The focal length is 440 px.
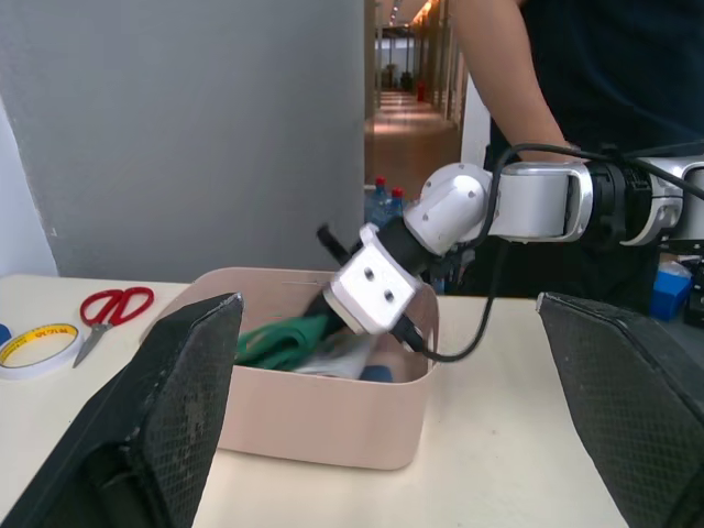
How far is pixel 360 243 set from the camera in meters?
0.33

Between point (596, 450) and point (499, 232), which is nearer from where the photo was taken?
point (596, 450)

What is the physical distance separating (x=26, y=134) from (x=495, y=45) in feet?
2.48

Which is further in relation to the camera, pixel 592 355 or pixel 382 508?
pixel 382 508

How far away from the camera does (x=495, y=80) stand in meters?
0.53

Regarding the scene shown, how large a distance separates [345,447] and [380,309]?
0.374 feet

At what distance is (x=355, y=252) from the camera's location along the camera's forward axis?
0.33 m

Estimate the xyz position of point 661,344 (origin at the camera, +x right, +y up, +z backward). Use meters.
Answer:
(0.050, -0.013, -0.068)

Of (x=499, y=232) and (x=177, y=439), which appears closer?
(x=177, y=439)

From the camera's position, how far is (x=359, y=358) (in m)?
0.36

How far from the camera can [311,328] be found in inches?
13.63

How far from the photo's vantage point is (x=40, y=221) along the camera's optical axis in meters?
0.77

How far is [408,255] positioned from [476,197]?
6.4 centimetres

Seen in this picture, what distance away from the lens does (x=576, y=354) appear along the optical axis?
8.5 centimetres

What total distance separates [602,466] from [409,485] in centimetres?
28.3

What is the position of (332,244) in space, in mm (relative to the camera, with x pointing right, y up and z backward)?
(-14, 15, -332)

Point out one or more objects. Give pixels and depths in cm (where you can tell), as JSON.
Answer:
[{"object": "container", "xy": [318, 418]}, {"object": "person", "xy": [529, 66], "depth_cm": 52.2}]

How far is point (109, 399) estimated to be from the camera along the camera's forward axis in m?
0.06
